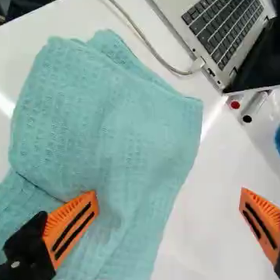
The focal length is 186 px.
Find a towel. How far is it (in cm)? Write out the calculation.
Pixel: (110, 123)
Edge pixels: (9, 150), (167, 216)
Apparent size = √((167 − 9)² + (216 − 150)²) = 171 px
Physical size ≈ 15.6 cm
Depth = focal length × physical size ÷ apparent size = 186 × 15.6 ÷ 171 = 17.0 cm
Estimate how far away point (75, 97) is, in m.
0.160
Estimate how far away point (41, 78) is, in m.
0.153
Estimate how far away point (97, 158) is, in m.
0.161
